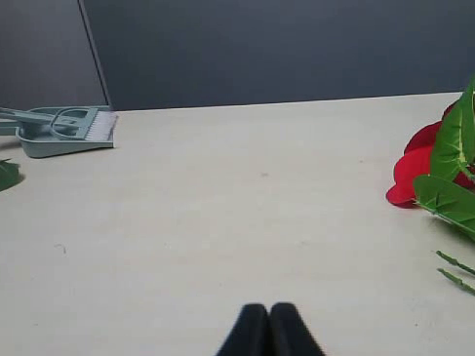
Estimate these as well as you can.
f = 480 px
Teleop check — nudging the hand 100 millimetres forward, would it still be short of the green leaf located at (443, 197)?
yes
Teleop check — nudging the hand 150 millimetres forward, would it still be short of the red flower located at (413, 165)?
yes
Which way is the green leaf located at (443, 197) from the gripper, left or right?
right
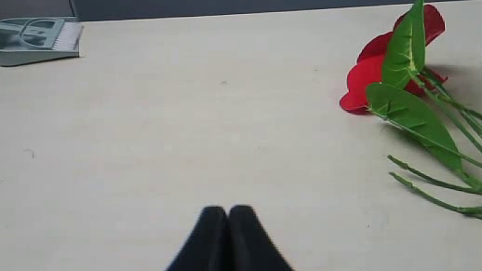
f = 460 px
Teleop check — nudging the hand 140 millimetres forward, would it still be short of the red flower located at (367, 72)?
yes
Which way is the red flower located at (367, 72) from the gripper, left or right?
right
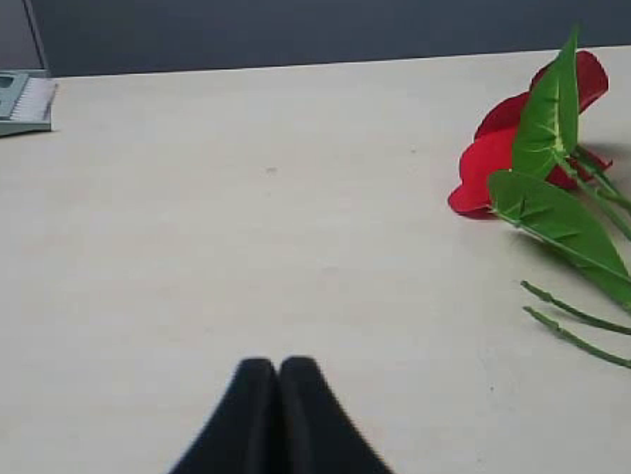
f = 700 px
Teleop check — nudging the hand 210 millimetres forward, would it still be short of the red flower located at (487, 156)?
yes
Which way is the red flower located at (487, 156) from the gripper, left or right?
right
